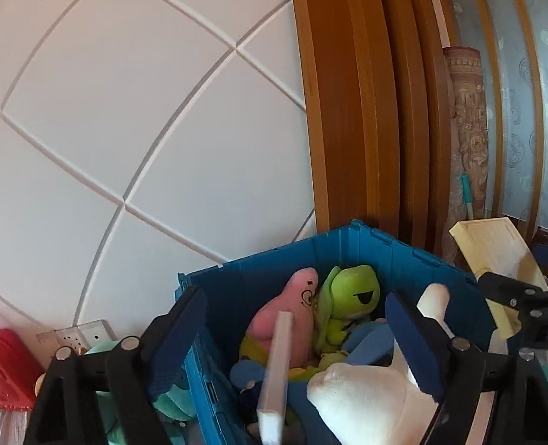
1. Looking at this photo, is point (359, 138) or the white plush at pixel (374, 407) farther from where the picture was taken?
Point (359, 138).
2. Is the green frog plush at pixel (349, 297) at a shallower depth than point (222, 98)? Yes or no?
Yes.
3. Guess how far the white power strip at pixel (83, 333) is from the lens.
50.1 centimeters.
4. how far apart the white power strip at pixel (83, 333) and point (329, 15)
97.6 centimeters.
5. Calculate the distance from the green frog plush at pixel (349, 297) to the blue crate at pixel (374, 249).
12.6 centimeters.
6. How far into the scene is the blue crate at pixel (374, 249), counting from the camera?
51.1 centimeters.
